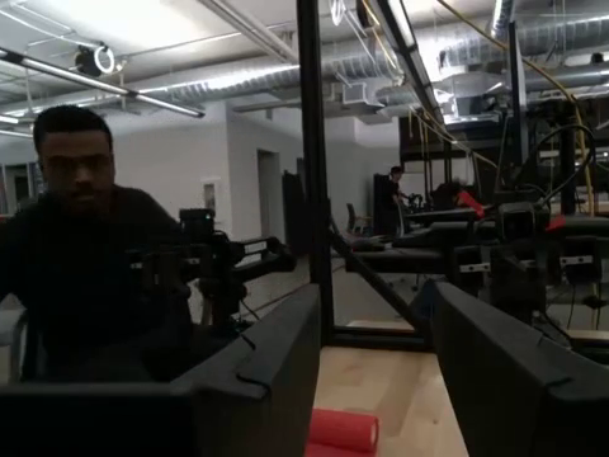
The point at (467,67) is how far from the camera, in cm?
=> It's roughly 380.6 cm from the lens.
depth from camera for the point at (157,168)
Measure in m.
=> The depth is 4.959 m.
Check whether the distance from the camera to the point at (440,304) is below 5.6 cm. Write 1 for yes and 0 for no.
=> 0
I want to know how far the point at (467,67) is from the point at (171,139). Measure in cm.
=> Somewhere around 333.6 cm.
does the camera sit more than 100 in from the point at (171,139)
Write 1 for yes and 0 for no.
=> 1
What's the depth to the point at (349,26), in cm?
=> It's about 333.5 cm away.
